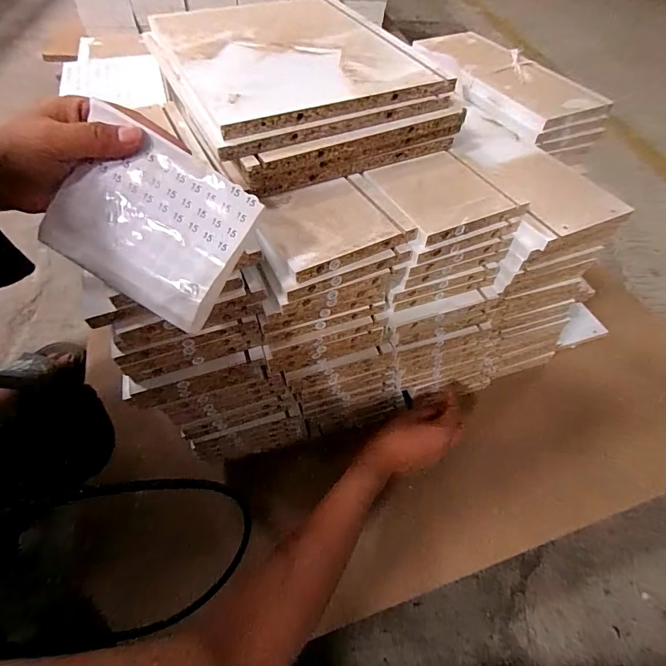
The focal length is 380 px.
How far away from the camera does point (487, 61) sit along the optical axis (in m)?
0.594

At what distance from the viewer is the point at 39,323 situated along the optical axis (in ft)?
2.621

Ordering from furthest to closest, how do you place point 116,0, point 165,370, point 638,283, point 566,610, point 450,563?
point 116,0 > point 638,283 > point 566,610 > point 450,563 > point 165,370

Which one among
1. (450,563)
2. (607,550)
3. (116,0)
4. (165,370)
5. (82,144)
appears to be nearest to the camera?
(82,144)

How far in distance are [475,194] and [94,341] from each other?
2.572ft

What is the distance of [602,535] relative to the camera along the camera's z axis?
0.549 metres

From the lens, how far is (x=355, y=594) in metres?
0.400

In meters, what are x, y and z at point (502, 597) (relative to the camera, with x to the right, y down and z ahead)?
(0.228, 0.356, 0.502)

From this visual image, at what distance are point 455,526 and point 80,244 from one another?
46.9 centimetres

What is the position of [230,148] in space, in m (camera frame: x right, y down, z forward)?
(-0.085, -0.152, 0.324)

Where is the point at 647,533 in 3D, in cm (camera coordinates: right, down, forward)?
(46.7, 29.7, 55.1)

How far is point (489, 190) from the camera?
37.1 cm

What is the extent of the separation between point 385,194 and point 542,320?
0.850 feet

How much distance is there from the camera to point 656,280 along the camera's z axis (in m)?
0.894

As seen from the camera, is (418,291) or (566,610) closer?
(418,291)

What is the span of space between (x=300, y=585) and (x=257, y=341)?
199mm

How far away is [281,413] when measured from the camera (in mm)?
429

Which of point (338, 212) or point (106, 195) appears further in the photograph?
point (338, 212)

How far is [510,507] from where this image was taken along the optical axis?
0.461 metres

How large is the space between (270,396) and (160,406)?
106 millimetres

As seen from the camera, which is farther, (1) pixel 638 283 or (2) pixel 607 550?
(1) pixel 638 283

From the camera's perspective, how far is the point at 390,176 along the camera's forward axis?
15.25 inches

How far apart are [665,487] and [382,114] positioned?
21.72 inches
